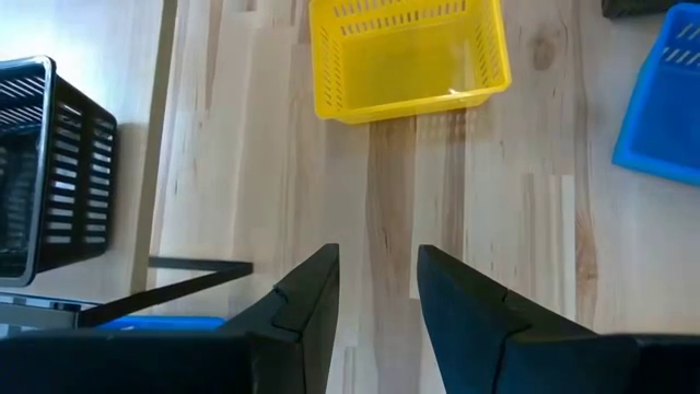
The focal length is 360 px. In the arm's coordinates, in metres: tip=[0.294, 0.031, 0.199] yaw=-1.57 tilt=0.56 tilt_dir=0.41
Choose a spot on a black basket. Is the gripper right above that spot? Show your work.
Black basket: pixel (57, 127)
Going straight down, the gripper lands at: (425, 259)
Error right in the picture: about -0.174 m
Error up in the picture: about 0.068 m
Picture right, in the arm's axes = (cos(yaw), sin(yaw)) = (cos(-1.57), sin(-1.57)) = (0.001, -1.000)
Picture up, in the arm's axes = (-sin(yaw), cos(yaw)) = (1.000, 0.001)
Move = error right * picture right + error up * picture up = -0.174 * (0.001, -1.000) + 0.068 * (1.000, 0.001) = (0.068, 0.174) m
Target = tip + move = (0.294, 0.031) + (0.068, 0.174) = (0.362, 0.205) m
Distance to move = sqrt(0.068^2 + 0.174^2) = 0.187 m
Lined up (within 0.02 m)? 0.187 >= 0.02, so no
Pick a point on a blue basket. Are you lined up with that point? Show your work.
Blue basket: pixel (657, 149)
Going straight down, the gripper lands at: (425, 259)
Error right in the picture: about 0.191 m
Error up in the picture: about 0.088 m
Picture right, in the arm's axes = (cos(yaw), sin(yaw)) = (cos(-1.57), sin(-1.57)) = (0.001, -1.000)
Picture up, in the arm's axes = (-sin(yaw), cos(yaw)) = (1.000, 0.001)
Move = error right * picture right + error up * picture up = 0.191 * (0.001, -1.000) + 0.088 * (1.000, 0.001) = (0.088, -0.191) m
Target = tip + move = (0.294, 0.031) + (0.088, -0.191) = (0.382, -0.160) m
Distance to move = sqrt(0.088^2 + (-0.191)^2) = 0.210 m
Lined up (within 0.02 m)? 0.210 >= 0.02, so no
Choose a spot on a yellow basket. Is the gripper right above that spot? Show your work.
Yellow basket: pixel (411, 54)
Going straight down, the gripper lands at: (425, 259)
Error right in the picture: about -0.005 m
Error up in the picture: about 0.199 m
Picture right, in the arm's axes = (cos(yaw), sin(yaw)) = (cos(-1.57), sin(-1.57)) = (0.001, -1.000)
Picture up, in the arm's axes = (-sin(yaw), cos(yaw)) = (1.000, 0.001)
Move = error right * picture right + error up * picture up = -0.005 * (0.001, -1.000) + 0.199 * (1.000, 0.001) = (0.199, 0.005) m
Target = tip + move = (0.294, 0.031) + (0.199, 0.005) = (0.493, 0.036) m
Distance to move = sqrt(0.199^2 + 0.005^2) = 0.199 m
Lined up (within 0.02 m)? 0.199 >= 0.02, so no
